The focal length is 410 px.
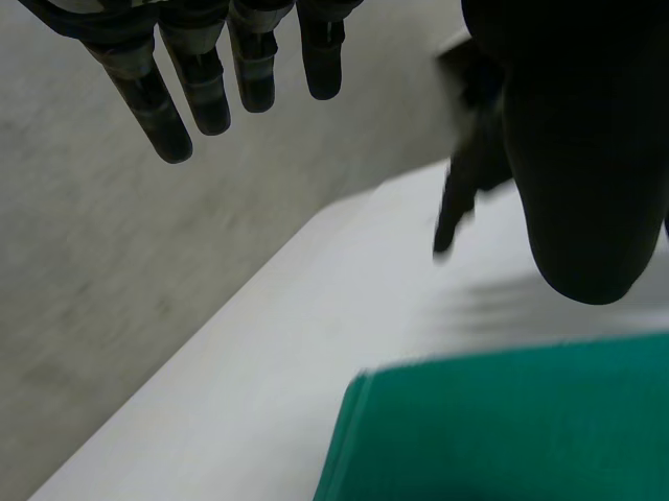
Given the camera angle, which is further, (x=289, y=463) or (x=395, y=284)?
(x=395, y=284)

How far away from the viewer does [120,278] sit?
63.2cm

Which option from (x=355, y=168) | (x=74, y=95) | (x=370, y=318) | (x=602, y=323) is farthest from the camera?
(x=355, y=168)

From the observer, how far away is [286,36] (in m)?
1.00

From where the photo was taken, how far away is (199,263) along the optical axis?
731mm

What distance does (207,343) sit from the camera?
627 mm

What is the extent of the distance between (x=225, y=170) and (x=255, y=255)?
17.6 centimetres

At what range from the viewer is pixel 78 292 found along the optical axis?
0.59 meters

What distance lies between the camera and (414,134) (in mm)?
1377

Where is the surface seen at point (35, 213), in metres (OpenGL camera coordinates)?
(-0.417, 0.056, -0.564)

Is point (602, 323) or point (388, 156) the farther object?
point (388, 156)

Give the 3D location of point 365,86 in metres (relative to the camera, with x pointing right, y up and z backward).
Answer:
(0.088, 0.497, -1.207)

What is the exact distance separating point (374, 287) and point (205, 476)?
0.26 metres

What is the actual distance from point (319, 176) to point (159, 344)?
0.54 meters

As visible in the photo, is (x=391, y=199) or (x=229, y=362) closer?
(x=229, y=362)

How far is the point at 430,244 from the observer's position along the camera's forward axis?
500mm

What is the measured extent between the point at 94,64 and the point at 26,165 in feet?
0.68

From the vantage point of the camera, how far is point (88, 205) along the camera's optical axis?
0.61 metres

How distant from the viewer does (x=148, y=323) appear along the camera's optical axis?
0.65 m

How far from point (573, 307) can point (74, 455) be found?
0.62 meters

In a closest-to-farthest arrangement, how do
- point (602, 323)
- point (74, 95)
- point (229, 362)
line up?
point (602, 323)
point (229, 362)
point (74, 95)

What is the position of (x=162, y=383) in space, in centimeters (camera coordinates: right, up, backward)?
(-24.9, -18.7, -58.8)

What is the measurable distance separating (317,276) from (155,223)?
0.30 meters
